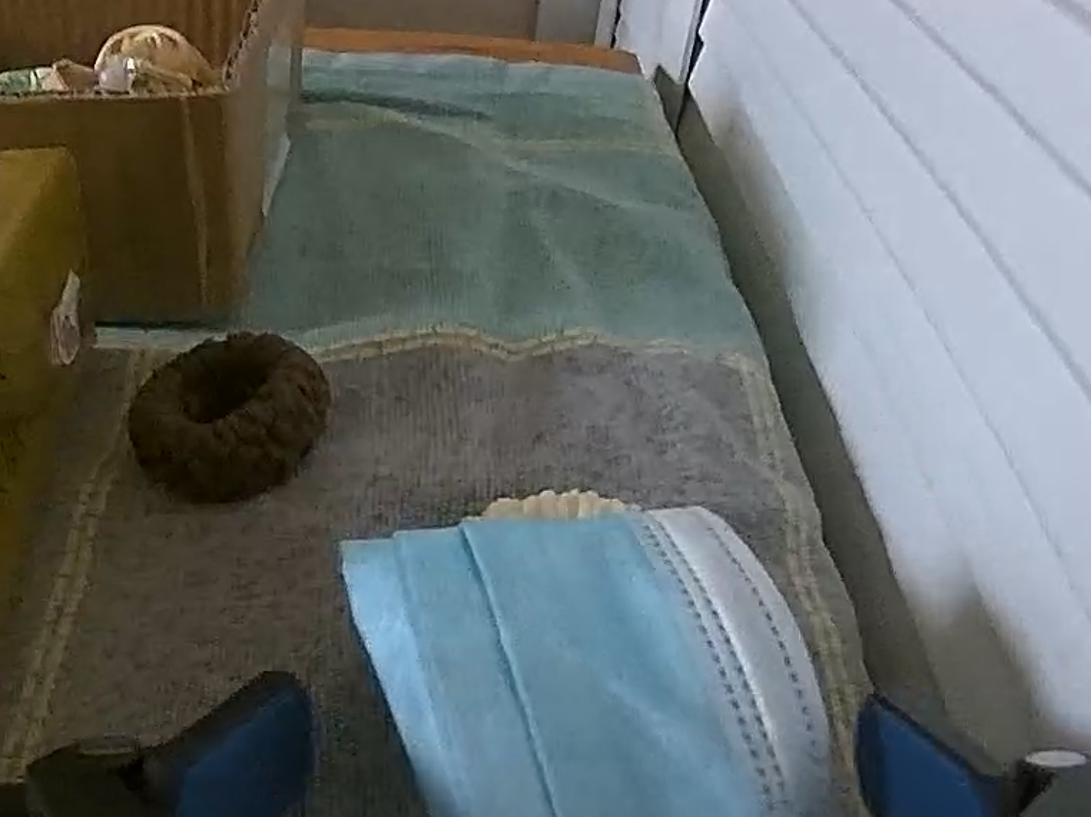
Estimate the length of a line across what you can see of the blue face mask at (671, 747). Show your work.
Actual size ~ 5.5 cm
Opposite edges: (413, 763), (826, 739)
Apparent size = sqrt((826 - 413)**2 + (763 - 739)**2) = 414 px
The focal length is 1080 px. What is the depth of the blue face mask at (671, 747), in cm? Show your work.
Depth = focal length * actual size / apparent size = 1080 * 5.5 / 414 = 14.3 cm
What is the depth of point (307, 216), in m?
0.288
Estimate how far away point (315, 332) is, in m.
0.249
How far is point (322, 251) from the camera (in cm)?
27.7
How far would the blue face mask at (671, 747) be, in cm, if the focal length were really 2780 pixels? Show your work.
Depth = focal length * actual size / apparent size = 2780 * 5.5 / 414 = 36.9 cm
